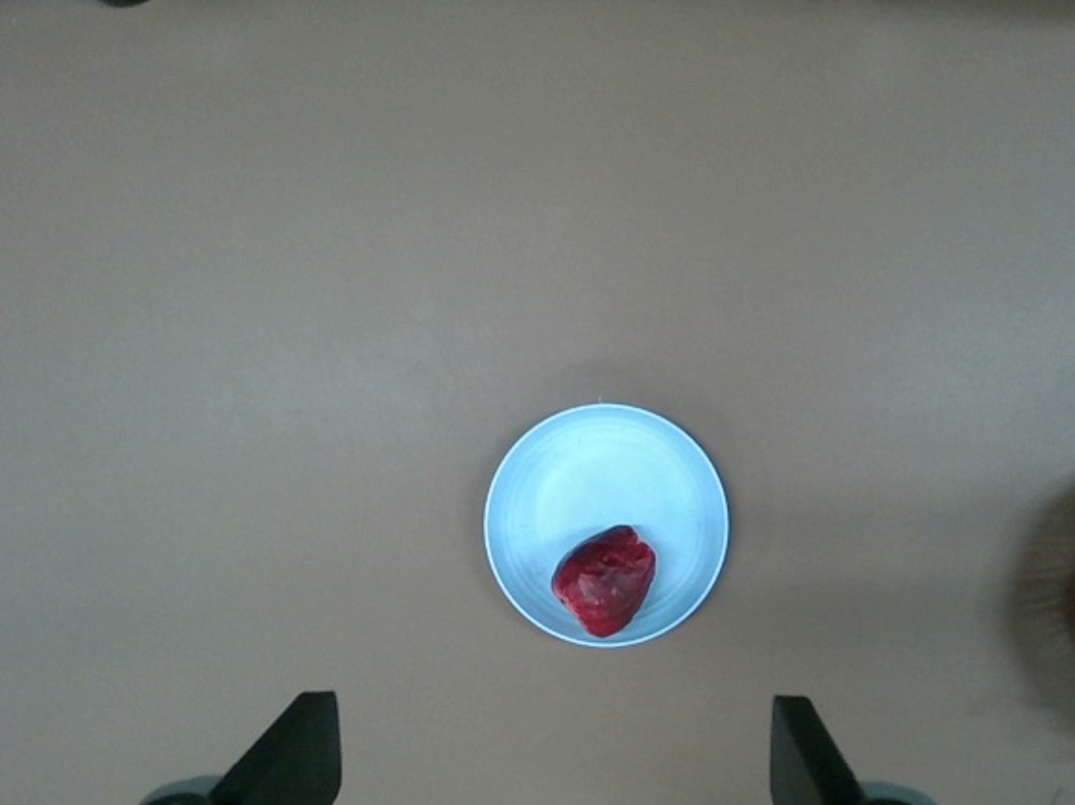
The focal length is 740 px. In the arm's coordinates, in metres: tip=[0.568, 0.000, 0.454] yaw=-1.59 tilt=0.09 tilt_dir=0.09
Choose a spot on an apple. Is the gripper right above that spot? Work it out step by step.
Apple: at (603, 581)
Going straight down, the gripper lands at: (594, 546)
Offset right in the image ≈ 0.007 m
Offset up in the image ≈ -0.024 m
Image right, in the arm's axes = (cos(yaw), sin(yaw)) = (cos(-1.59), sin(-1.59)) = (-0.019, -1.000)
Image up, in the arm's axes = (-sin(yaw), cos(yaw)) = (1.000, -0.019)
Move = offset right × image right + offset up × image up = 0.007 × (-0.019, -1.000) + (-0.024) × (1.000, -0.019) = (-0.024, -0.007) m
Goal = tip + move = (0.568, 0.000) + (-0.024, -0.007) = (0.544, -0.007) m
Length of the move = √((-0.024)² + (-0.007)²) = 0.025 m
Lined up (within 0.02 m)? 0.025 ≥ 0.02, so no
